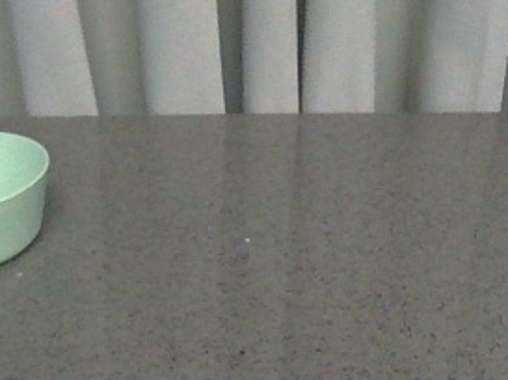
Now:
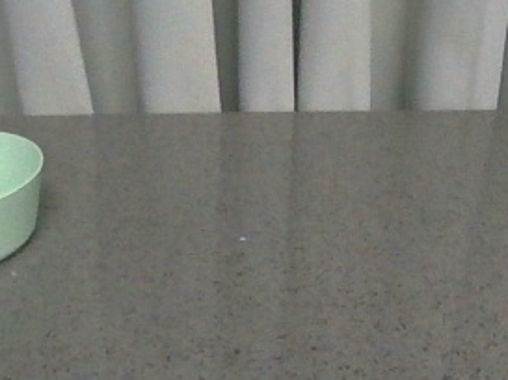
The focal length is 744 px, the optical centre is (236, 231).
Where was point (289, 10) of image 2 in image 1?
[293, 12]
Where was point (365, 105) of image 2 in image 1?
[369, 107]
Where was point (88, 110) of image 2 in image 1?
[93, 112]
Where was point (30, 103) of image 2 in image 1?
[36, 104]
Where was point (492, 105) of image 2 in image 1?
[496, 107]
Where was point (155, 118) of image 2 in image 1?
[160, 119]
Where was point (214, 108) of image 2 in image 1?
[219, 110]
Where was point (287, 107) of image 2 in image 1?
[291, 108]
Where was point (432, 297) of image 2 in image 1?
[436, 299]
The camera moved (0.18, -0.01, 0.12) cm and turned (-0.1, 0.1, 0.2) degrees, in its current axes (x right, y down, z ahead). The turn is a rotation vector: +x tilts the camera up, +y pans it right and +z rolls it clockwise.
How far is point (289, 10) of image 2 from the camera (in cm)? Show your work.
Same point in image 1: (293, 12)
Lens distortion: small
Without the rotation = (293, 12) rotated by (0.1, -0.1, -0.2) degrees = (291, 10)
Parallax in x = 291 − 289 = 2 px, too small to triangulate
Depth ≈ 60.0 cm
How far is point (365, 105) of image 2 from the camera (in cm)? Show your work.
Same point in image 1: (369, 107)
Lens distortion: small
Without the rotation = (369, 107) rotated by (0.1, -0.1, -0.2) degrees = (367, 105)
Parallax in x = 367 − 365 = 2 px, too small to triangulate
Depth ≈ 64.0 cm
